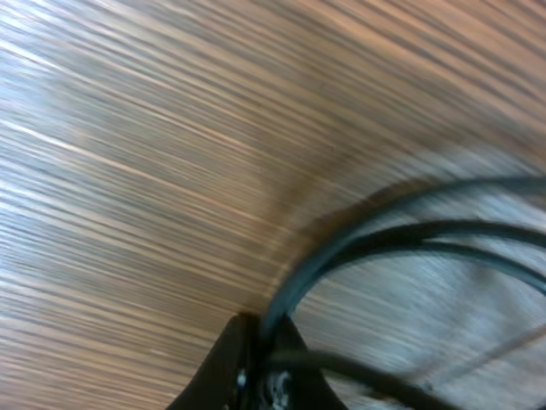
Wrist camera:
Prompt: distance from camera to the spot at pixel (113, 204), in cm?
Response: 8.2

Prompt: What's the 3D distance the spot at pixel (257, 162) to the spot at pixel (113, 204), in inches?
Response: 1.3

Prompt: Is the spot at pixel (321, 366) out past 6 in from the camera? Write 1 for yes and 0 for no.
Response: 0

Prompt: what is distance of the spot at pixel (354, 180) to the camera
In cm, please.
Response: 8.8

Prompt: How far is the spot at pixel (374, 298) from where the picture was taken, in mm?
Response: 98

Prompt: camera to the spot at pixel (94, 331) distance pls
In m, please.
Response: 0.091

